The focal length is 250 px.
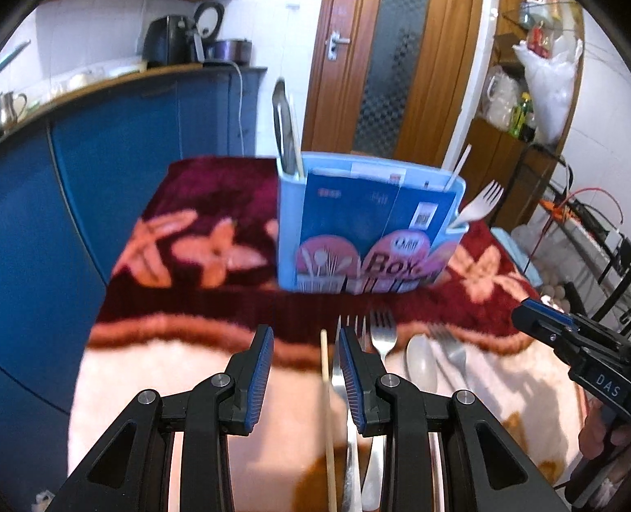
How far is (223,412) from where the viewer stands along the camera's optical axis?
0.211 feet

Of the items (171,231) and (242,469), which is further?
(171,231)

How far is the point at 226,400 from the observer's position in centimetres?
7.0

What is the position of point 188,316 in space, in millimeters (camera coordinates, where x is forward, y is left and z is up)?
(191, 108, -51)

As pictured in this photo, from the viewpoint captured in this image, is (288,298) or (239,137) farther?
(239,137)

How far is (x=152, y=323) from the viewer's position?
178mm

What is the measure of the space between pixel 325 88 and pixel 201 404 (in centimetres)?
148.6

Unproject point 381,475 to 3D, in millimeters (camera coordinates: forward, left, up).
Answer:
(118, -46, -148)

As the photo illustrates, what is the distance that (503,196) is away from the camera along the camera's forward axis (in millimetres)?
512

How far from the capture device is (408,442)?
0.050 m

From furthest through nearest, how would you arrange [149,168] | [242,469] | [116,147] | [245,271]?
1. [149,168]
2. [116,147]
3. [245,271]
4. [242,469]

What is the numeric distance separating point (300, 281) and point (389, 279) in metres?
0.084

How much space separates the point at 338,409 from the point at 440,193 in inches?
7.06

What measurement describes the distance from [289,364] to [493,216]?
661mm

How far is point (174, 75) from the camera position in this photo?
1.767 feet

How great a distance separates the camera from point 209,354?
0.561 feet

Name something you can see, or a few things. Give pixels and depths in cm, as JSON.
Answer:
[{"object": "wooden door", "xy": [379, 70], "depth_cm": 106.4}, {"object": "white plastic fork", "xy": [479, 204], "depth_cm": 22.8}, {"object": "spoon", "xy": [422, 363], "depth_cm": 18.2}, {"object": "wooden chopstick", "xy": [326, 416], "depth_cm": 15.1}, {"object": "metal fork", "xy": [382, 335], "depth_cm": 19.7}, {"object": "light blue utensil box", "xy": [367, 229], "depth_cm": 18.9}]

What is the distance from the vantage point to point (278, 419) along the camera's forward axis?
0.475 ft
